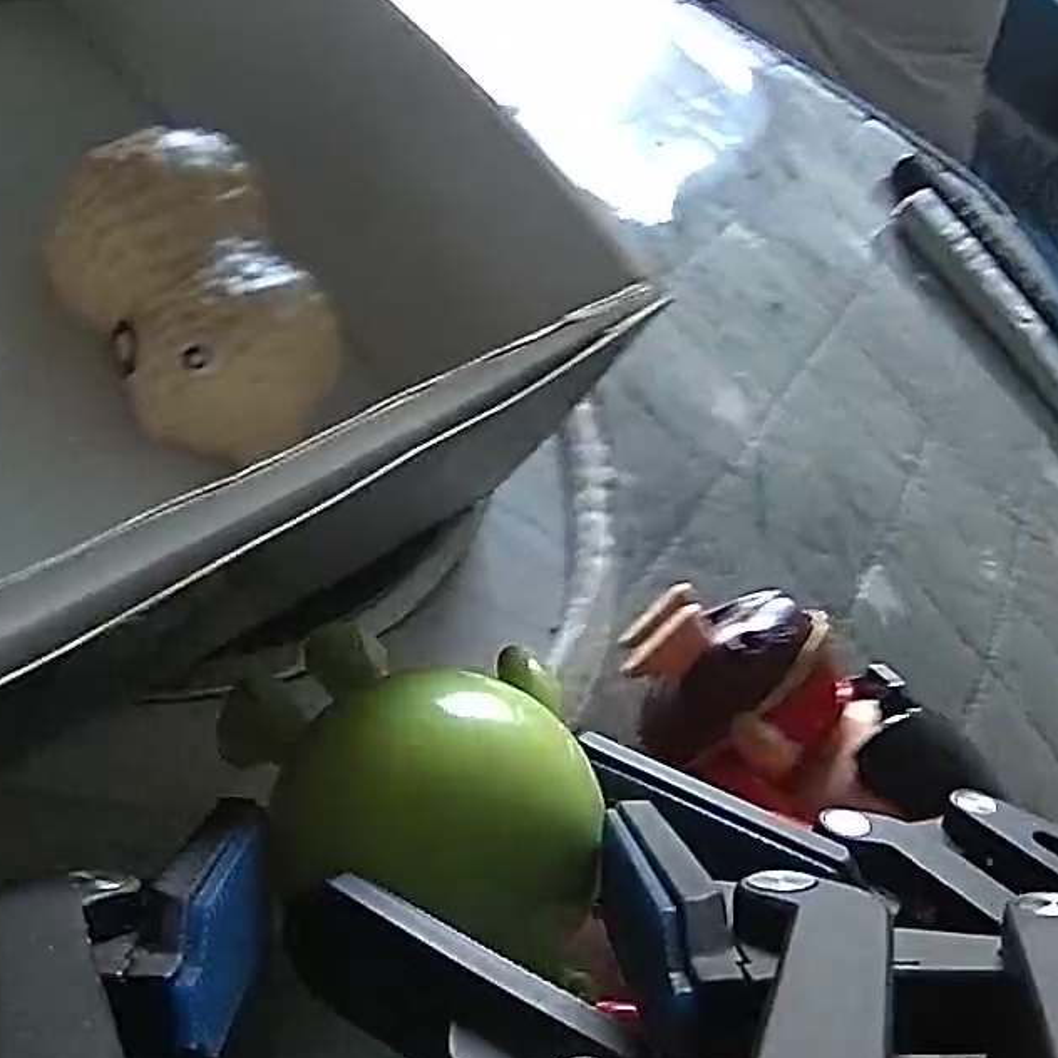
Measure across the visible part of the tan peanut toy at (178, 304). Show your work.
True size: about 3.6 cm
Edges: (107, 346), (274, 249)
Size in the image = sqrt((274 - 107)^2 + (346 - 249)^2) = 193 px
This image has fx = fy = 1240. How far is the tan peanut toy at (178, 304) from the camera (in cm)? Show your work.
Depth = focal length * true size / size in the image = 1240 * 3.6 / 193 = 23.1 cm
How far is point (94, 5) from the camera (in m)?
0.304
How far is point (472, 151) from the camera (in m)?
0.259
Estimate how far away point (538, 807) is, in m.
0.148
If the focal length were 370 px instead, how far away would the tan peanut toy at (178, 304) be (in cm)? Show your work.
Depth = focal length * true size / size in the image = 370 * 3.6 / 193 = 6.9 cm
